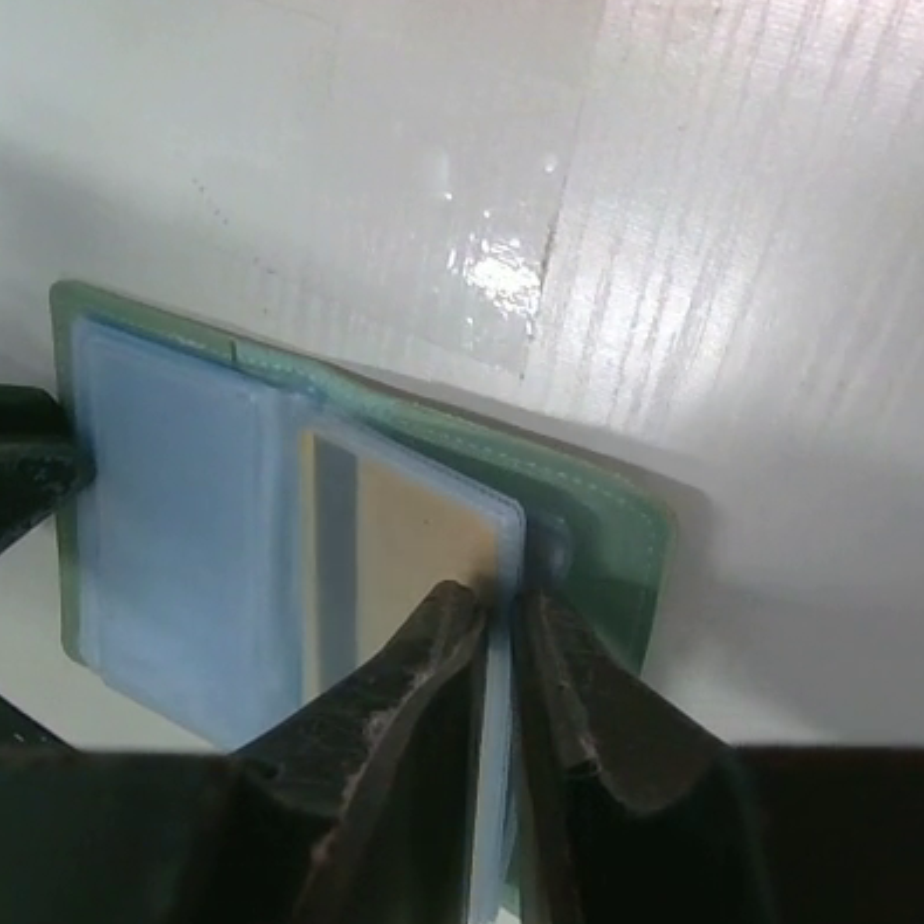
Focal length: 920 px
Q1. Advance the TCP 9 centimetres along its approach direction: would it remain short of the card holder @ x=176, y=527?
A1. No.

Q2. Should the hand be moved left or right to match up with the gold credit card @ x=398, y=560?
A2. Left.

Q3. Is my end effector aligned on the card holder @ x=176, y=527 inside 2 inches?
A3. No.

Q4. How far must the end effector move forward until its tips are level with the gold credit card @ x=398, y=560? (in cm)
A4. 2.5 centimetres.

